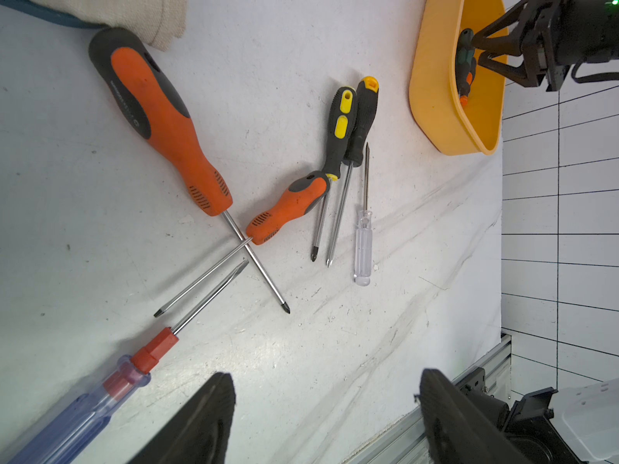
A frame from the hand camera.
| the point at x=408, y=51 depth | 34.3 centimetres |
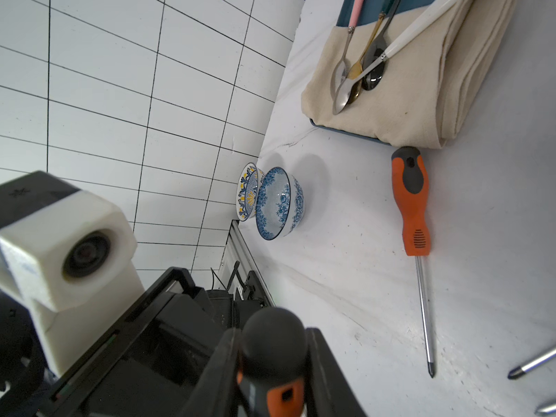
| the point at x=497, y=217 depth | 19.0 centimetres |
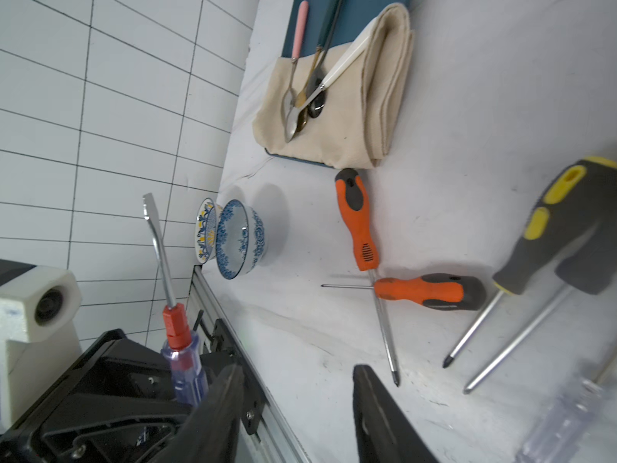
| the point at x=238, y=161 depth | 56.2 centimetres |
